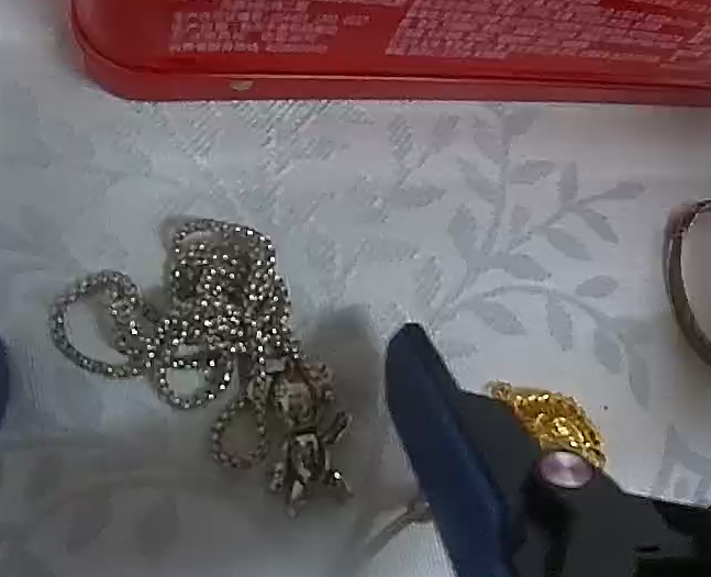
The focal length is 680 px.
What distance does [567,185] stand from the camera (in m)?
0.165

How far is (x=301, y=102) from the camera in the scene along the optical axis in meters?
0.145

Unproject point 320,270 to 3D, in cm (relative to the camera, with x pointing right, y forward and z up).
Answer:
(-0.7, 13.7, 0.4)

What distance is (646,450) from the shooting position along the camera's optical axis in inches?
6.06

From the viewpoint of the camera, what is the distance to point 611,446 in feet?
0.494

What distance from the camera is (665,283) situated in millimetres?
168

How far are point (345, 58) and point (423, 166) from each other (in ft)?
0.107

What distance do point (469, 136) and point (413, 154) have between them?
0.66 inches

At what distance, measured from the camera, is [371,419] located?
0.437 feet

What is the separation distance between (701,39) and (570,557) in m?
0.135

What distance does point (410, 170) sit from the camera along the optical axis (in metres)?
0.150

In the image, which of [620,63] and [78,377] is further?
[620,63]

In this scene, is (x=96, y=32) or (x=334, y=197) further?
(x=334, y=197)

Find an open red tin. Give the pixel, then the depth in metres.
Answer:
[415,10], 0.119 metres

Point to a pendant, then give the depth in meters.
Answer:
(219, 341), 0.126 meters

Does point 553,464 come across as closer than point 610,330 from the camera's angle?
Yes

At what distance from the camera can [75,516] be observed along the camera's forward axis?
0.110m

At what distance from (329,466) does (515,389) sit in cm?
4.4

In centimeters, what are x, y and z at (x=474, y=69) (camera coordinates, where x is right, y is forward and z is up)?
(2.8, 14.5, 4.7)
